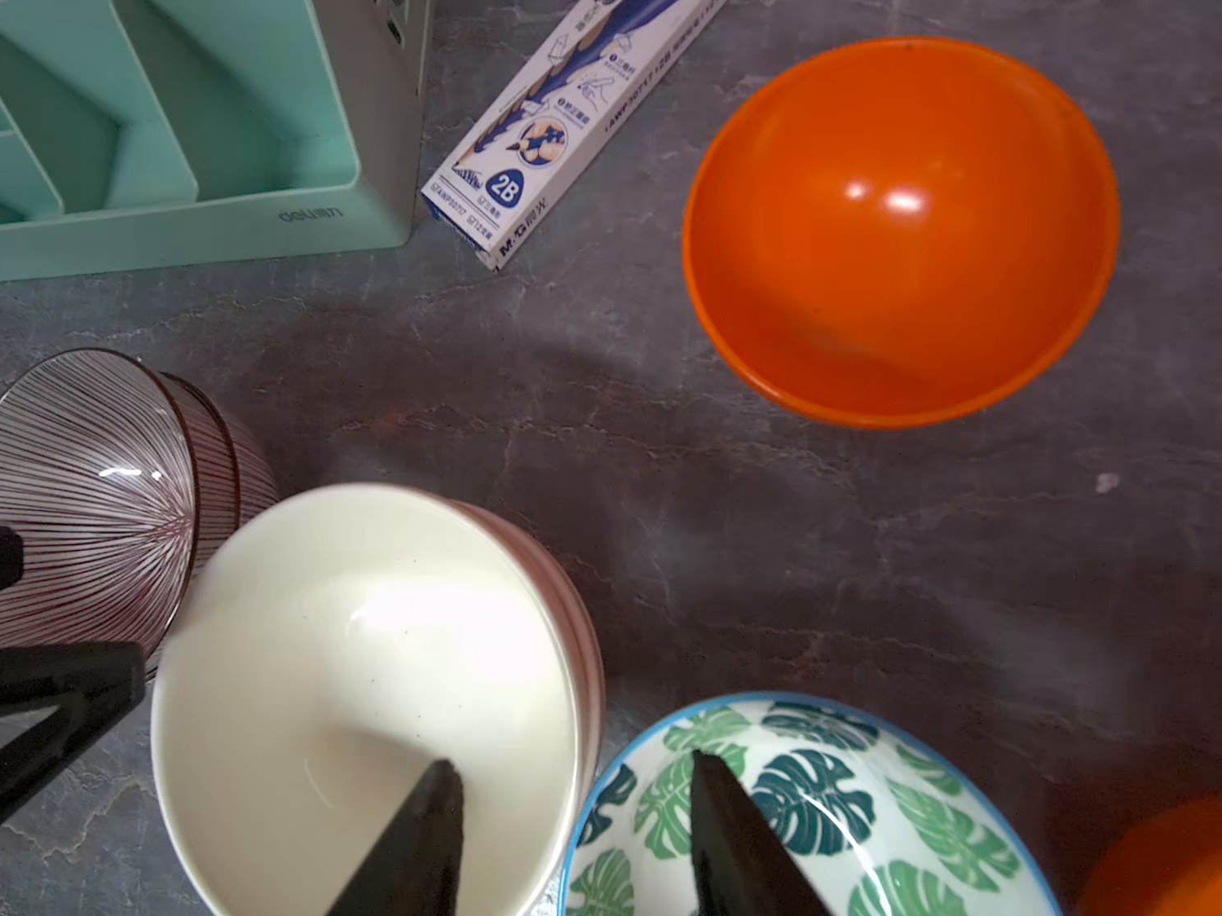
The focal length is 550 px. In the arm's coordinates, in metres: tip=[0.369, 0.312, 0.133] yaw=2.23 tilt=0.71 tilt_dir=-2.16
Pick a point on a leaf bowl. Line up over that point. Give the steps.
Leaf bowl: pixel (896, 847)
Going straight down, the gripper lands at: (651, 691)
Gap right in the picture ~ 0.075 m
Gap up in the picture ~ -0.037 m
Picture right, in the arm's axes = (cos(yaw), sin(yaw)) = (cos(2.23), sin(2.23)) = (-0.612, 0.790)
Picture up, in the arm's axes = (-sin(yaw), cos(yaw)) = (-0.790, -0.612)
Move = gap right * picture right + gap up * picture up = 0.075 * (-0.612, 0.790) + (-0.037) * (-0.790, -0.612) = (-0.017, 0.082) m
Goal = tip + move = (0.369, 0.312) + (-0.017, 0.082) = (0.352, 0.394) m
Distance to move = sqrt((-0.017)**2 + 0.082**2) = 0.084 m
Lined up before the move (within 0.02 m)? 0.084 >= 0.02, so no
